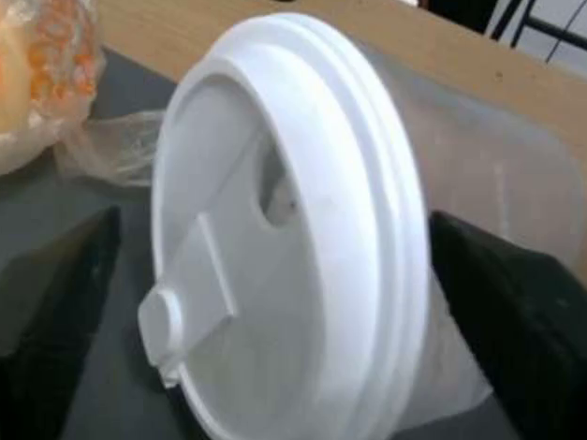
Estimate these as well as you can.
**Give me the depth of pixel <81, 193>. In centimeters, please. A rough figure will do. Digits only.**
18

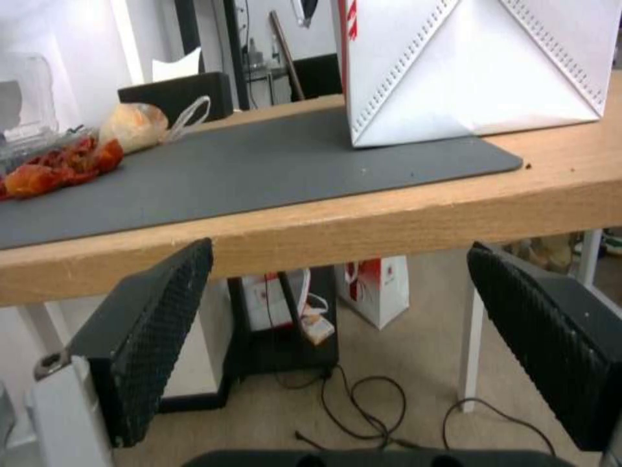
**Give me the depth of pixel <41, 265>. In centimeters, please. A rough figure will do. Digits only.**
20

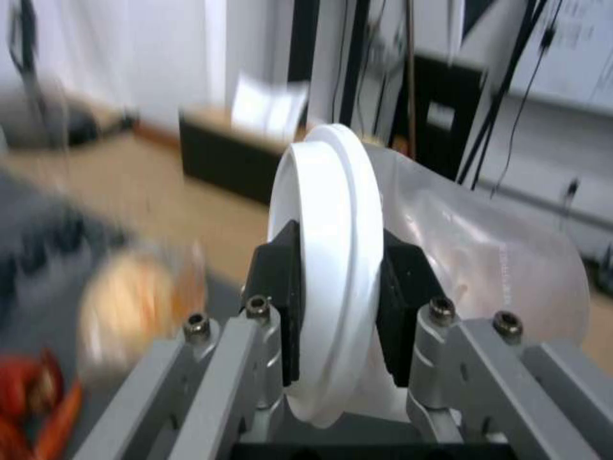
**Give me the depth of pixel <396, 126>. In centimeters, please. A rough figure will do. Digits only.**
235

